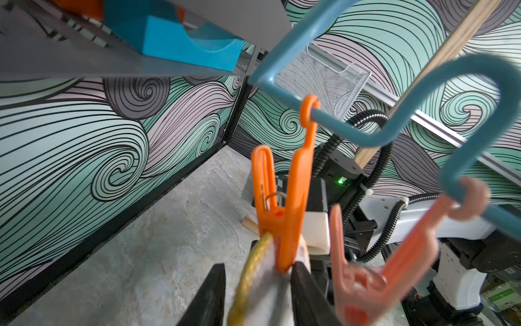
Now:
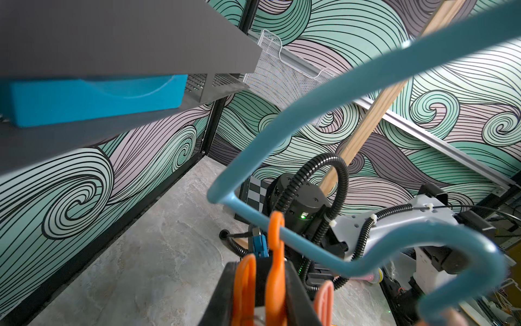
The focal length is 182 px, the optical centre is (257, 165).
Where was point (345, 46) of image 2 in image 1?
[374, 41]
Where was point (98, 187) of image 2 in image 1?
[136, 159]
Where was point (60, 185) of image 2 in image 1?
[107, 151]
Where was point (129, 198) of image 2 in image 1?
[158, 175]
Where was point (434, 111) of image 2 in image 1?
[468, 113]
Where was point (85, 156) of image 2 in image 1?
[129, 127]
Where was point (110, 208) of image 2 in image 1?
[143, 181]
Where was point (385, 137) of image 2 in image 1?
[411, 138]
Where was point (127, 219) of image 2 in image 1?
[156, 194]
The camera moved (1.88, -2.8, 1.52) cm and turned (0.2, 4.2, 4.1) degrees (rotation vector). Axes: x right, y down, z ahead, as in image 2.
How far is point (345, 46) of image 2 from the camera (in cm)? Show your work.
In image 1: (374, 41)
Lens distortion: small, but non-square pixels can throw off triangulation
Depth by eye ~ 57.1 cm
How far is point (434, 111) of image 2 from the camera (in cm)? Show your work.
In image 1: (468, 113)
Lens distortion: small
With the camera's turn undone = (468, 113) rotated by (-0.2, -4.2, -4.1) degrees = (435, 104)
Shift in y = 104 - 111 = -7 px, too small to triangulate
Depth by eye ~ 59.7 cm
